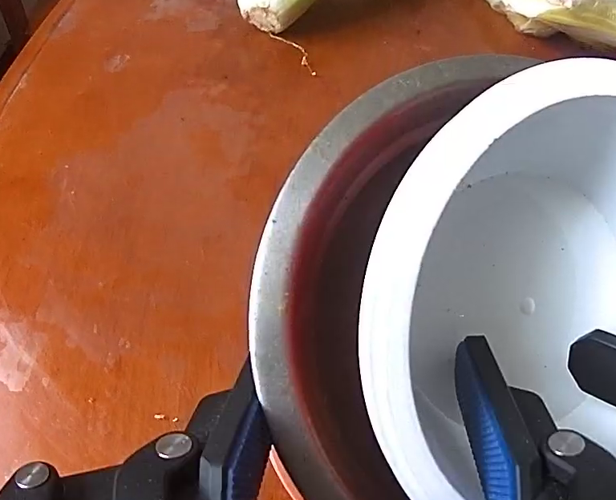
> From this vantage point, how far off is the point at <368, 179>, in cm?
10.6 centimetres.
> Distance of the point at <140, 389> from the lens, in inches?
7.6 inches.
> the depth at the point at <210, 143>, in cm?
26.4 centimetres.
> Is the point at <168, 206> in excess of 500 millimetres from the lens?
No.
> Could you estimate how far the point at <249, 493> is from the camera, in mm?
82 millimetres.
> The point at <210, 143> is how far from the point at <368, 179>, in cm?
17.7 centimetres.
